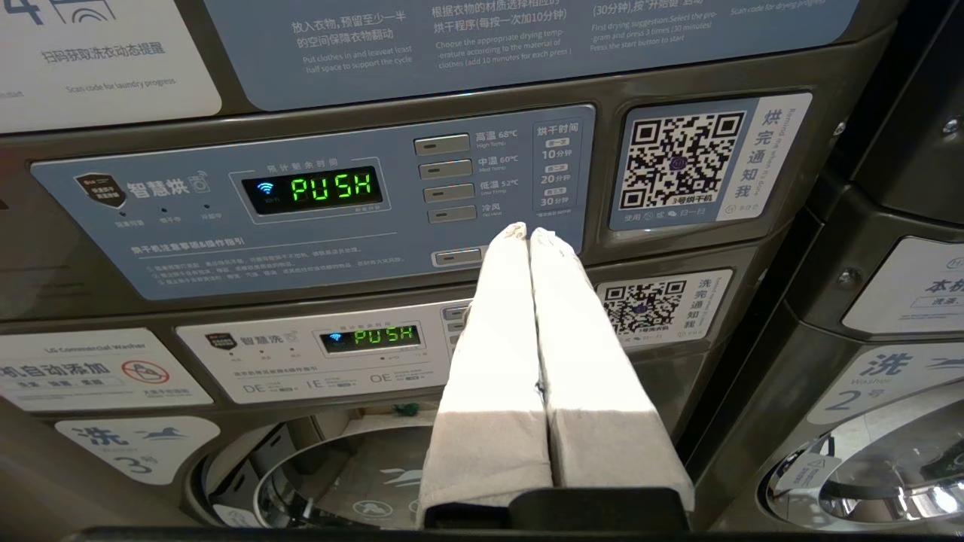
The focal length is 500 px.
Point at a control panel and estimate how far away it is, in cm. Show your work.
Location: (316, 187)
Opposite edges: (87, 233), (587, 180)
Span in pixels = √((587 - 87)² + (233 - 180)²) = 503 px
Real span ≈ 27.8 cm
Distance = focal length · real span / span in pixels = 500 · 27.8 / 503 = 27.6 cm
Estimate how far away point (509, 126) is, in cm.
24.2
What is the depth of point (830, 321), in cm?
43.2
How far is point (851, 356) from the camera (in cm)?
45.0
